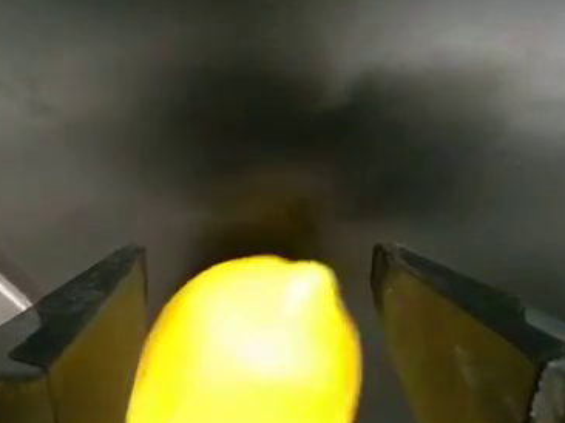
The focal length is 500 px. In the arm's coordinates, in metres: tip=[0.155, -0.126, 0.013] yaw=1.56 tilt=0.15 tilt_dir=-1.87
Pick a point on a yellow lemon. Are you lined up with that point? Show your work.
Yellow lemon: pixel (247, 386)
Where the gripper would land: (274, 218)
Gap right in the picture ≈ -0.003 m
Gap up in the picture ≈ -0.017 m
Picture right, in the arm's axes = (cos(yaw), sin(yaw)) = (cos(1.56), sin(1.56)) = (0.011, 1.000)
Picture up, in the arm's axes = (-sin(yaw), cos(yaw)) = (-1.000, 0.011)
Move = gap right × picture right + gap up × picture up = -0.003 × (0.011, 1.000) + (-0.017) × (-1.000, 0.011) = (0.017, -0.003) m
Goal = tip + move = (0.155, -0.126) + (0.017, -0.003) = (0.172, -0.129) m
Length of the move = √(0.017² + (-0.003)²) = 0.017 m
Lined up (within 0.02 m)? 0.017 < 0.02, so yes
